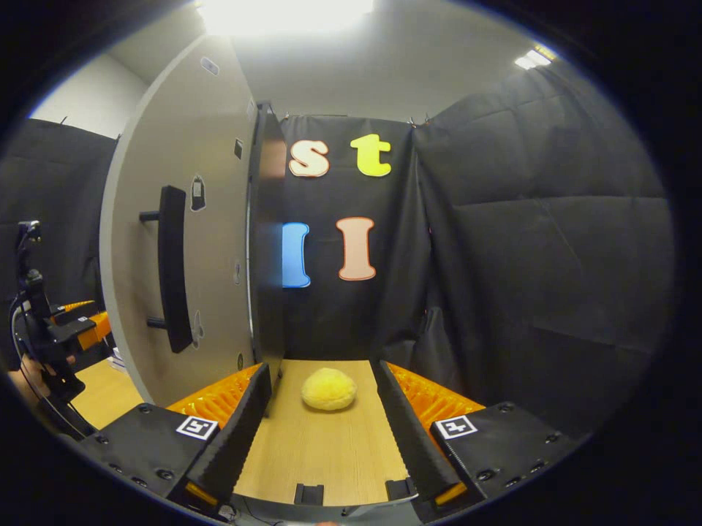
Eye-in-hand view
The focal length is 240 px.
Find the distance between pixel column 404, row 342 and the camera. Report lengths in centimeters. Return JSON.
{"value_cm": 102.0}

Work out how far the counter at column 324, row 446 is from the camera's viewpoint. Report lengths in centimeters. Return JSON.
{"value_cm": 38.4}

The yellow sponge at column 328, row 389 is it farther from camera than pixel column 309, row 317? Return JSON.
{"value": false}

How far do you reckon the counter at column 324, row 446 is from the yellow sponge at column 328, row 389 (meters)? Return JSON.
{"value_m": 0.194}

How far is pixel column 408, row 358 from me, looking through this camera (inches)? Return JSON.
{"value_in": 38.8}

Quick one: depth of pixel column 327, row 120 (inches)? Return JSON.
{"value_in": 40.2}

